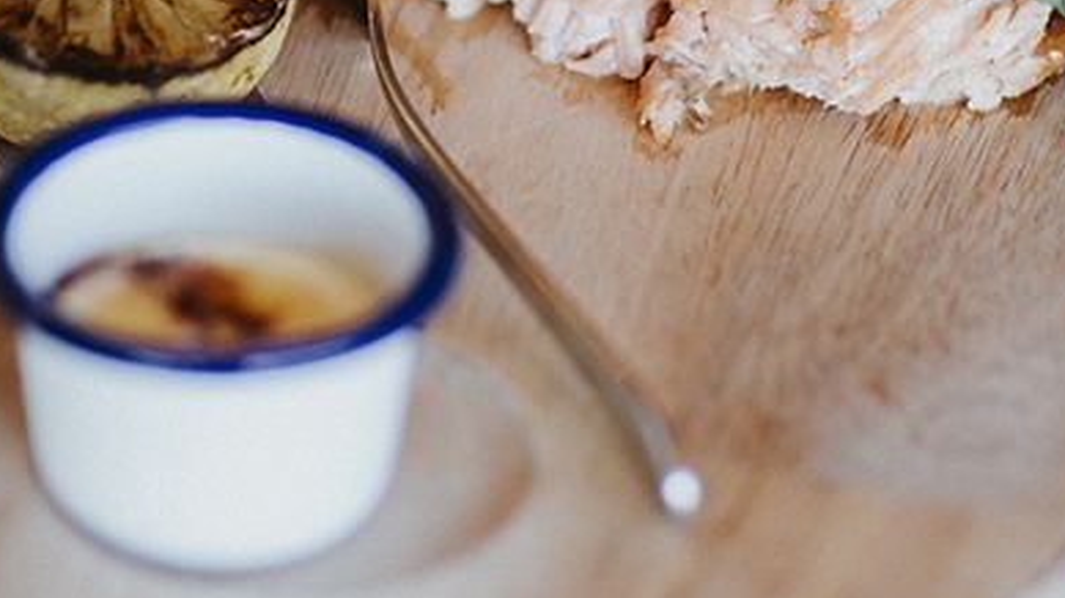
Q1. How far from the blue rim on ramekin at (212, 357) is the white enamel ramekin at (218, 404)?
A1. About 1.0 centimetres

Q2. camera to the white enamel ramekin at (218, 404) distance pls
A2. About 59.4 centimetres

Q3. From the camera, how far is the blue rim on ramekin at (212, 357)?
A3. About 58.7 centimetres

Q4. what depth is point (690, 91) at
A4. About 70.6 centimetres

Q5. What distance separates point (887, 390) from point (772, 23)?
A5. About 7.3 centimetres

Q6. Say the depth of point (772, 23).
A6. About 69.4 centimetres

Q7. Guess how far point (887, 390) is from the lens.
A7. About 64.7 centimetres

